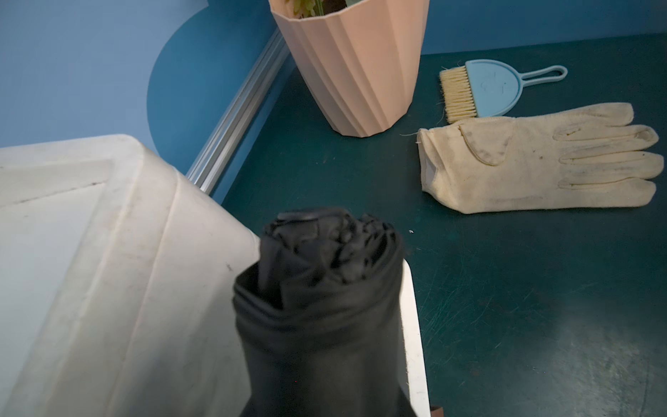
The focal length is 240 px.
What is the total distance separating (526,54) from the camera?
1.329ft

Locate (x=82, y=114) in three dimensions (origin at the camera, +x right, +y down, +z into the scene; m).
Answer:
(-0.283, -0.099, 0.269)

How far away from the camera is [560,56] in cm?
38.5

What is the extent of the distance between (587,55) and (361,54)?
1.148 feet

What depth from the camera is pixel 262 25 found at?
0.47 m

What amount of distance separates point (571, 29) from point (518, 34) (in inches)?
2.67

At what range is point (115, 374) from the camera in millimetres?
79

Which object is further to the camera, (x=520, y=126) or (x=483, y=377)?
(x=520, y=126)

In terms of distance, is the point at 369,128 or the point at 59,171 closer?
the point at 59,171

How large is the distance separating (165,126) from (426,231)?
0.39 m

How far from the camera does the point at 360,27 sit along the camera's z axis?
0.854ft

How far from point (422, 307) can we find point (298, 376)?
23.1 centimetres

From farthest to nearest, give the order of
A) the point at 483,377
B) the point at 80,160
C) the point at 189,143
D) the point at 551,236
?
the point at 189,143
the point at 551,236
the point at 483,377
the point at 80,160

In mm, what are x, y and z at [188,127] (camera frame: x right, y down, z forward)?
(-225, -116, 375)

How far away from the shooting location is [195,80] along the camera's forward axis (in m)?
0.38

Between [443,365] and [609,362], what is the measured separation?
0.14 meters

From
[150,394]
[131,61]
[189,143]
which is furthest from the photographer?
[189,143]

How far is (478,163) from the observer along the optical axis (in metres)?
0.33

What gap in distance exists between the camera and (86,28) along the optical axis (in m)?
0.27

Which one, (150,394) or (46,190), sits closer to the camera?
(150,394)

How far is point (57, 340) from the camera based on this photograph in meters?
0.07

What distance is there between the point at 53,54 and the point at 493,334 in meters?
0.52

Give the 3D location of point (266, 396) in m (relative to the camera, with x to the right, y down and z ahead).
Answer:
(-0.023, 0.061, 0.079)
